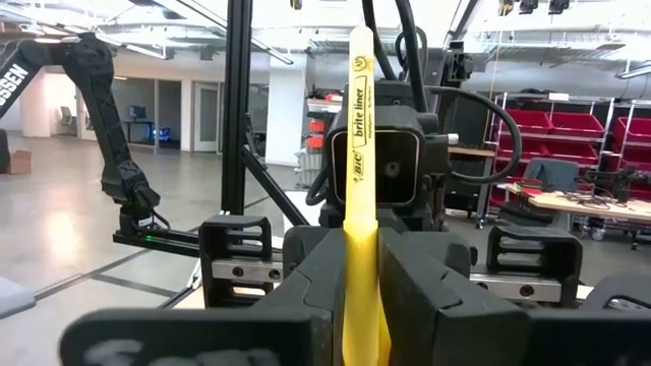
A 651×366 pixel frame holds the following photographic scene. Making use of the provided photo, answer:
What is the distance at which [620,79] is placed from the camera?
4.250 metres

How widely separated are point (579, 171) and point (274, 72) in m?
4.147

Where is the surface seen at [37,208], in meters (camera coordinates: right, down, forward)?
(-3.001, 0.252, 3.365)

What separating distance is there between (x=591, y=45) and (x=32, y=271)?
6.046 meters

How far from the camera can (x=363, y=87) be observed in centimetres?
12.0

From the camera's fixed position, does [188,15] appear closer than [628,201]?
No

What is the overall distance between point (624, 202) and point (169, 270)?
325.1 cm

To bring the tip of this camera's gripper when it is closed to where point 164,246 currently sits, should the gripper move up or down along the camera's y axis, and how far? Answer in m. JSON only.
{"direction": "down", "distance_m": 0.111}

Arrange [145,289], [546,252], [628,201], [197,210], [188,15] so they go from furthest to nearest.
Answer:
1. [188,15]
2. [197,210]
3. [628,201]
4. [145,289]
5. [546,252]

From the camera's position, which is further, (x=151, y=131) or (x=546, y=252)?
(x=151, y=131)

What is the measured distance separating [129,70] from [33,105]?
153.2 centimetres

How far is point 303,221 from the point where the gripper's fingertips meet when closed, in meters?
0.502

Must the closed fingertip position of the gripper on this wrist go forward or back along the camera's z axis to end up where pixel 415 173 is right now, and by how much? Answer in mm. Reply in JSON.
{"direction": "forward", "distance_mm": 64}

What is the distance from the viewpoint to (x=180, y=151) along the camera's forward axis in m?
5.562

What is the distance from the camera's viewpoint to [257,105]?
526.2cm

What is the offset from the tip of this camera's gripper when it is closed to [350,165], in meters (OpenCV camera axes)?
(-0.003, -0.025, 0.002)

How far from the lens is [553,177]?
2947 mm

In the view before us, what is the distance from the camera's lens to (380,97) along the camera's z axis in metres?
0.218

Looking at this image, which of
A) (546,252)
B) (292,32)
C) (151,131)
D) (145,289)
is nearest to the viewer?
(546,252)

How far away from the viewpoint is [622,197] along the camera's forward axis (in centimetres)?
231.3

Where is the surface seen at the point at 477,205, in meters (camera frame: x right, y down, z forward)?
(1.842, 0.261, 4.016)

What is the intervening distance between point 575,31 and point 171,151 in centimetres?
598.7

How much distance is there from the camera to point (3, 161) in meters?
3.788

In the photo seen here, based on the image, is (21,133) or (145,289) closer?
(145,289)

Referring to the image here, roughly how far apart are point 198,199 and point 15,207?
176.0cm

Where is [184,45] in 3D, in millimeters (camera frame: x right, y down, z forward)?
(-2156, -2108, 4938)

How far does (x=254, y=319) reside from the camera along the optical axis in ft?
0.114
